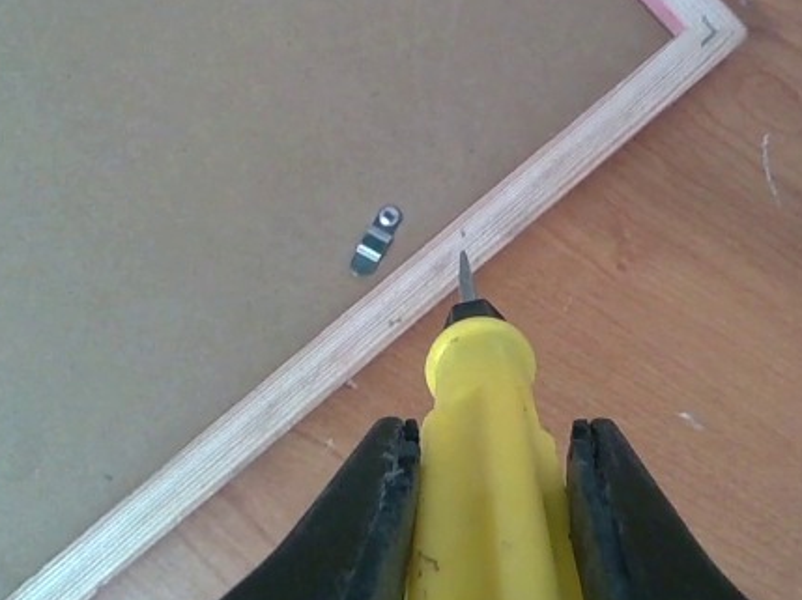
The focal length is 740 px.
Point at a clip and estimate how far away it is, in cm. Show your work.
Pixel: (376, 242)
Edges: (358, 276), (393, 205)
Apparent size = √((393 - 358)² + (276 - 205)²) = 79 px
Physical size ≈ 2.5 cm
Depth = focal length × physical size / apparent size = 740 × 2.5 / 79 = 23.4 cm
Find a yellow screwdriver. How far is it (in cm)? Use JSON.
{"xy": [477, 500], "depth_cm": 8.6}
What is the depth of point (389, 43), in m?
0.246
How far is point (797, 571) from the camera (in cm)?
22.2
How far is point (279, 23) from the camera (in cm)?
24.5
